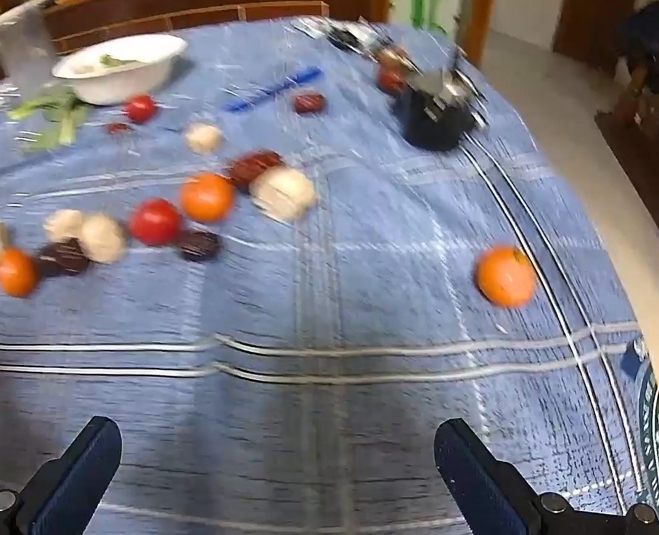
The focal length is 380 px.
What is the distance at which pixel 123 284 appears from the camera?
0.207 metres

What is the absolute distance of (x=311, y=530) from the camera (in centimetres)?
13.3

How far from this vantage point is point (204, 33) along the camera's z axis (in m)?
0.487

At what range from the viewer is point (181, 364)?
178 mm

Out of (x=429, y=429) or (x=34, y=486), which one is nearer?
(x=34, y=486)

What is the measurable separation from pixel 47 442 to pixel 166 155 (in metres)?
0.240

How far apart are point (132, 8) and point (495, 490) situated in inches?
44.41

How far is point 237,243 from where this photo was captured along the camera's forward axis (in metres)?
0.231

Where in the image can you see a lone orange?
(505, 277)

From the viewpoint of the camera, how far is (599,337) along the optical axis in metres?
0.188

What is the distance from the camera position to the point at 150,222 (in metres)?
0.211

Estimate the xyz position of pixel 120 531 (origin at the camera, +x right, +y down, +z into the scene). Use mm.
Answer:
(-92, 119, 121)

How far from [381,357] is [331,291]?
47mm

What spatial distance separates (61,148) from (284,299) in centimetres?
28.3

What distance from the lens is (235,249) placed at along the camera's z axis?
22.8 centimetres

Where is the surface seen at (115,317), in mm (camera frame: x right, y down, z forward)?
(-123, 27, 193)

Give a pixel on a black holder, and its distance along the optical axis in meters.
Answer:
(437,116), 0.254 meters

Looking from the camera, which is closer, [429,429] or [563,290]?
[429,429]

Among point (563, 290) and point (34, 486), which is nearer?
point (34, 486)
